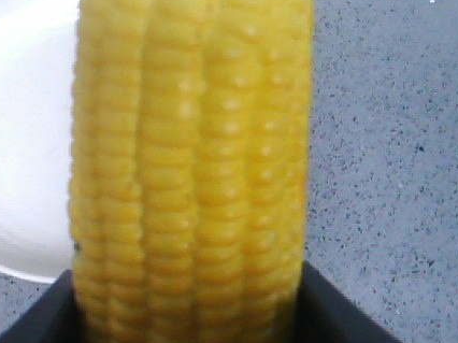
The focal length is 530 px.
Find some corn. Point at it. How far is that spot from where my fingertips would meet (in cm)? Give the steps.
Where the fingertips would meet: at (185, 300), depth ≈ 12.0 cm
Corn: at (192, 88), depth ≈ 8.5 cm
Ahead = object depth - fingertip depth = 8.5 - 12.0 = -3.5 cm
Right of the fingertips ≈ 0.1 cm
Down from the fingertips ≈ -4.3 cm
Distance = √(ahead² + right² + down²) = √((-3.5)² + 0.1² + (-4.3)²) = 5.5 cm
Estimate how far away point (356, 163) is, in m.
0.328
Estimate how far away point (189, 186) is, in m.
0.088
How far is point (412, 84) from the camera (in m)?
0.348
